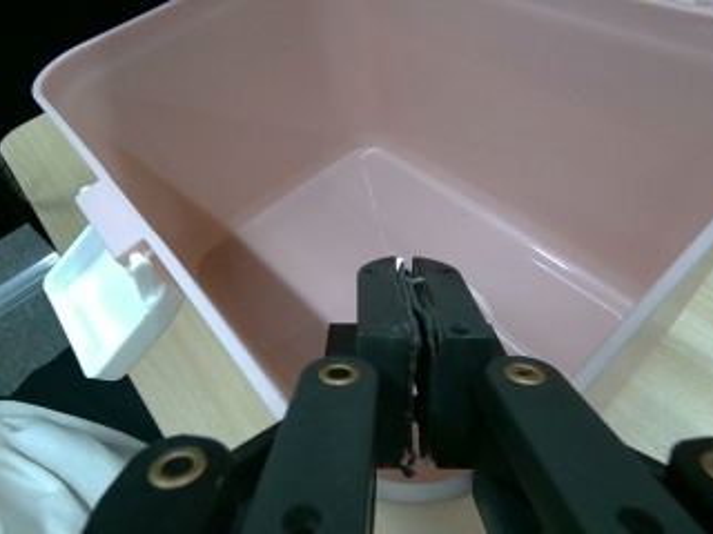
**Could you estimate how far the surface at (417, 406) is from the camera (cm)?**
8.3 centimetres

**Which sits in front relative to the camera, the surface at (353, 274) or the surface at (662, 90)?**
The surface at (662, 90)

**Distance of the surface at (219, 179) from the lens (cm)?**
26.3 centimetres

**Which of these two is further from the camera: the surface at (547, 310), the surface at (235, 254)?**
The surface at (235, 254)

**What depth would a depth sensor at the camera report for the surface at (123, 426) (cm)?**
27.2 centimetres

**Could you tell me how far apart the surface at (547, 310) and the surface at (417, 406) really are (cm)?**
16.4 centimetres

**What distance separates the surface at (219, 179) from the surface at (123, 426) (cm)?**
14.9 centimetres

